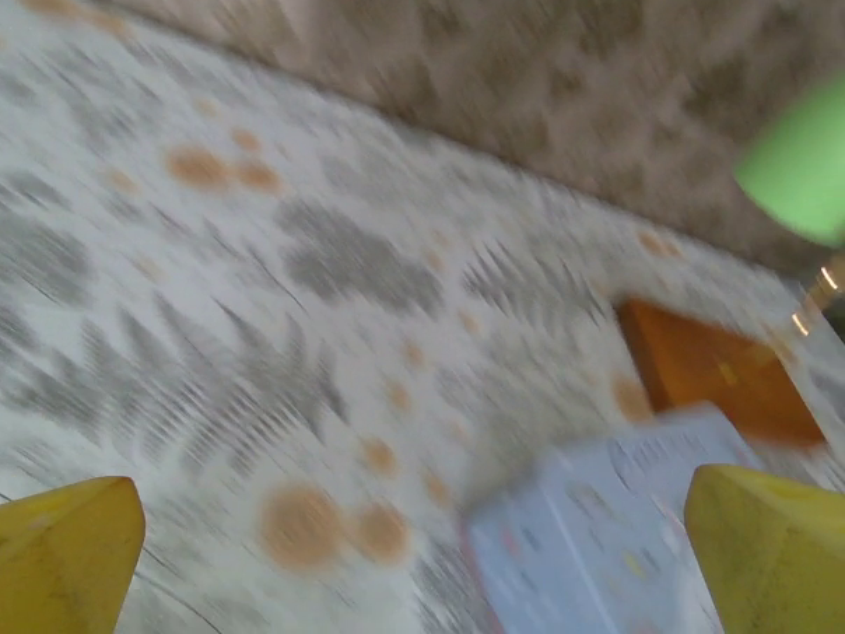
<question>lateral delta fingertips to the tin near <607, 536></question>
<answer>Right by 8.7 cm</answer>
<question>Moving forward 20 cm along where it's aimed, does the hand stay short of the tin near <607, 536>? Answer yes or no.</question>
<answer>No</answer>
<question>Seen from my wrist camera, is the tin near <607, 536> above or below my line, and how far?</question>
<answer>Down by 12.4 cm</answer>
